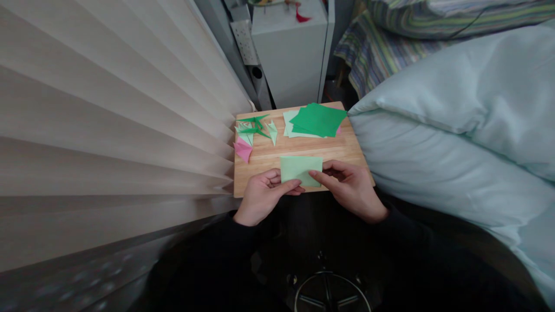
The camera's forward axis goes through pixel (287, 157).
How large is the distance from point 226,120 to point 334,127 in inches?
14.51

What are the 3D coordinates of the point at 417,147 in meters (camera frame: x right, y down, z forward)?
(0.307, -0.033, 0.326)

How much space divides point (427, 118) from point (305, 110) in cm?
33.8

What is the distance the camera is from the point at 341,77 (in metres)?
1.001

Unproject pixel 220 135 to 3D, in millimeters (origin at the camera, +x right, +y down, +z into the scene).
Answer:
(-206, -89, 421)

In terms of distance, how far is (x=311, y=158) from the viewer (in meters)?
0.226

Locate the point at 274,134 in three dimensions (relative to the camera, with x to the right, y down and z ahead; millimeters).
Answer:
(-45, -107, 469)

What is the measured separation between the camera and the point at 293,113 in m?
0.507

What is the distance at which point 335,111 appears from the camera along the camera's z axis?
488mm

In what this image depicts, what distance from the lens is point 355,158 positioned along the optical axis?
41.0 centimetres

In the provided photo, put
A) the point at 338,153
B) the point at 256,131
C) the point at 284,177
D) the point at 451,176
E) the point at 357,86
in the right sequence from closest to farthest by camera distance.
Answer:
the point at 284,177
the point at 451,176
the point at 338,153
the point at 256,131
the point at 357,86

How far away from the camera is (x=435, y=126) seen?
0.309 meters

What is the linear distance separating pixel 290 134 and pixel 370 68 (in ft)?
1.679

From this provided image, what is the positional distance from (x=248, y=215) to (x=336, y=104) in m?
0.528

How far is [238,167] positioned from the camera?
43.8 cm

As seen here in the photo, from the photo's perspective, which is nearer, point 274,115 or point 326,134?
point 326,134

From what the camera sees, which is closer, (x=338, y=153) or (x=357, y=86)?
(x=338, y=153)

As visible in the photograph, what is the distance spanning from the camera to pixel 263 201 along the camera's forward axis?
21.4cm

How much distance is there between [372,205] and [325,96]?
1050 mm

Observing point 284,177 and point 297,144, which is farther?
point 297,144

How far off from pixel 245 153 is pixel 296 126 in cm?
21.4

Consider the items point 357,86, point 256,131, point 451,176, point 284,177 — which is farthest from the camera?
point 357,86

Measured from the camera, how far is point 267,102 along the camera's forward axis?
79.0cm
